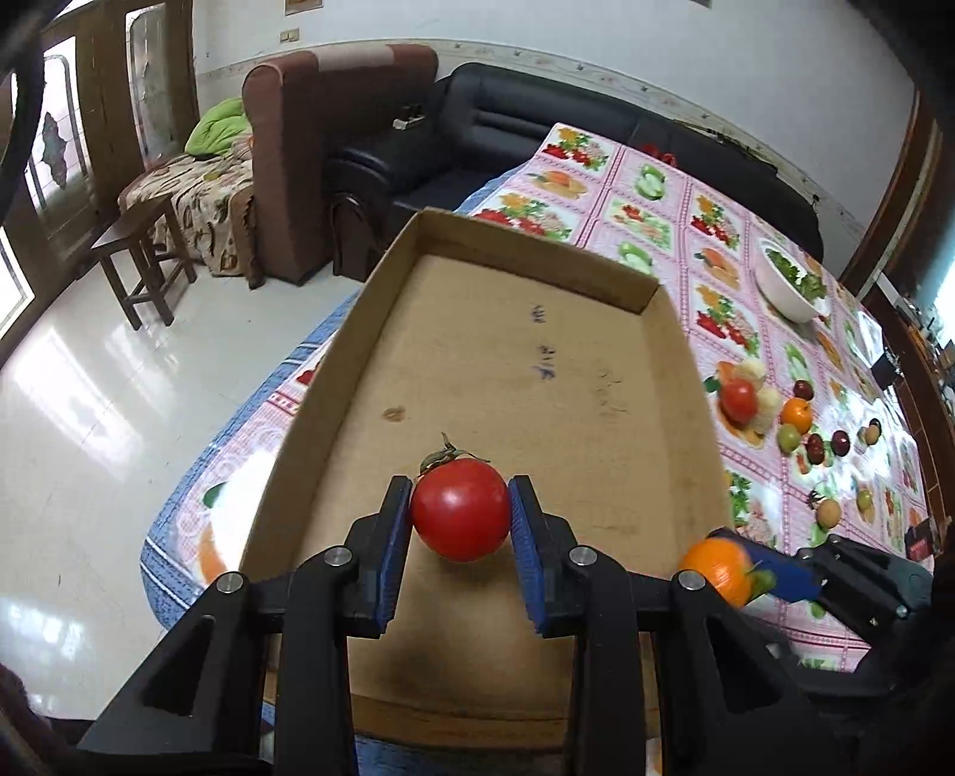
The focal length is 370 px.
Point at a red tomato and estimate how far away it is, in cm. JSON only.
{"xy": [461, 518], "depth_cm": 10.2}
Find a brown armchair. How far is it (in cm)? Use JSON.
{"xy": [296, 159], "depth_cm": 96.6}
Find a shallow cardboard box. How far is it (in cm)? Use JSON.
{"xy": [526, 370], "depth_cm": 22.2}
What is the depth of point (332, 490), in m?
0.16
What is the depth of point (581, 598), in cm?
6.8
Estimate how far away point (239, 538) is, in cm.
14.3
